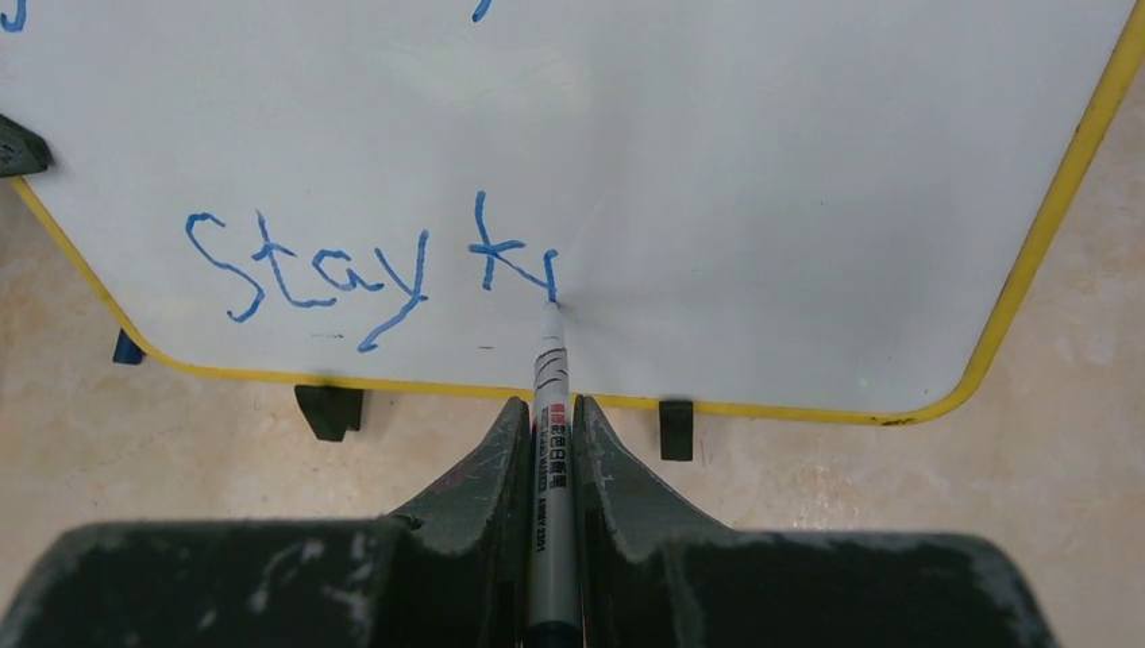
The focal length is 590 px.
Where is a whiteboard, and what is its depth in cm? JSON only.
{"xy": [773, 162], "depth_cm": 16.3}
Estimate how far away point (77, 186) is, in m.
0.219
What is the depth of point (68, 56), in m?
0.184
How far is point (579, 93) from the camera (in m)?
0.162
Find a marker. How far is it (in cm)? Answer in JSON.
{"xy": [554, 587], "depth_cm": 8.1}
